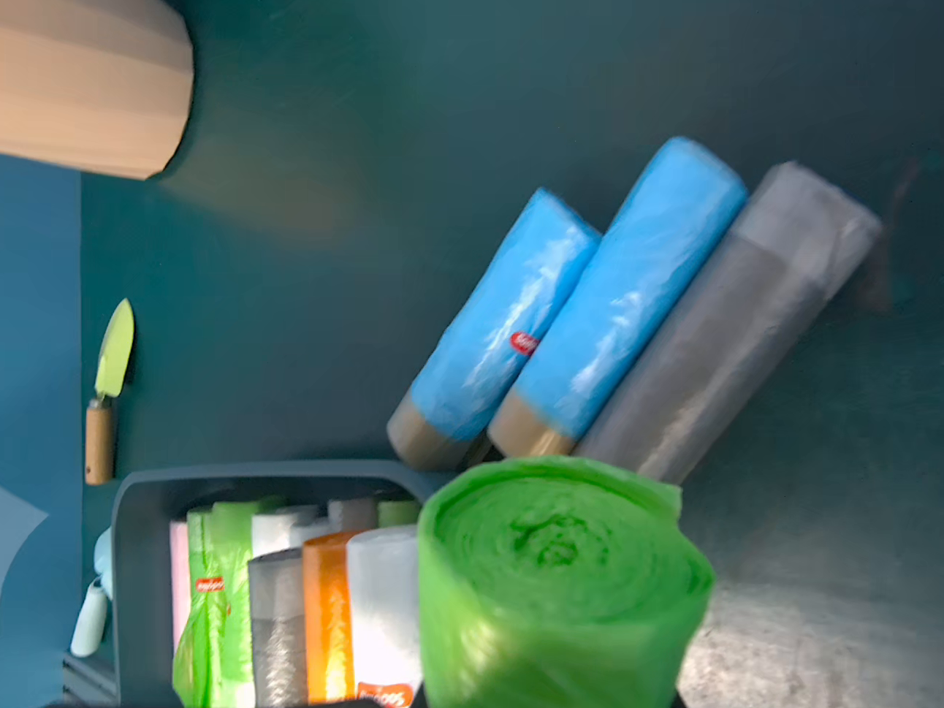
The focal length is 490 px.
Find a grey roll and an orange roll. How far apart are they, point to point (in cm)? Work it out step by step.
Grey roll: pixel (804, 234), depth ≈ 17.9 cm
Orange roll: pixel (326, 551), depth ≈ 25.2 cm
Gap across the image ≈ 23.8 cm
Depth gap = 25.2 - 17.9 = 7.3 cm
Distance = √(gap across the image² + depth gap²) = √(23.8² + 7.3²) = 24.9 cm
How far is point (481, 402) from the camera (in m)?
0.260
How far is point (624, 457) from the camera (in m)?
0.214
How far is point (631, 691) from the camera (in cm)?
6.6
